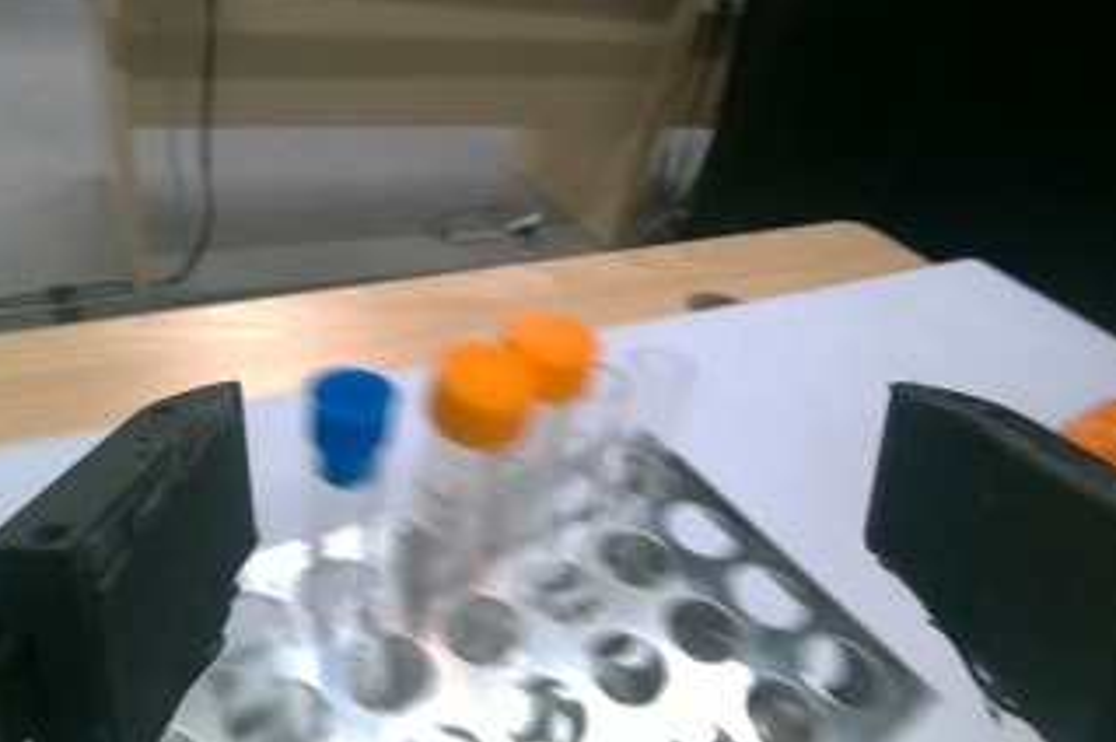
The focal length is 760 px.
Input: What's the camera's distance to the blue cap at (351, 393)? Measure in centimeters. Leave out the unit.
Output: 14
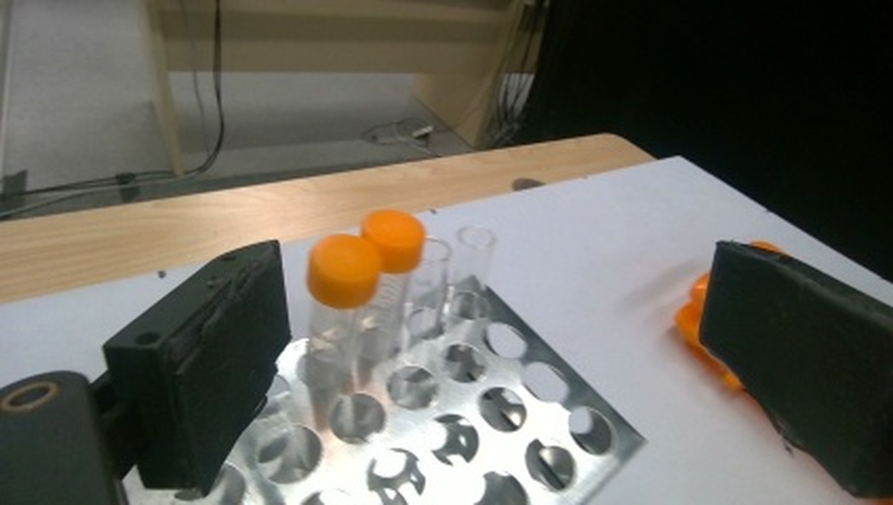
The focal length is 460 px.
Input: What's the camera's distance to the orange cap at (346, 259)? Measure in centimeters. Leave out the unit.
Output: 13
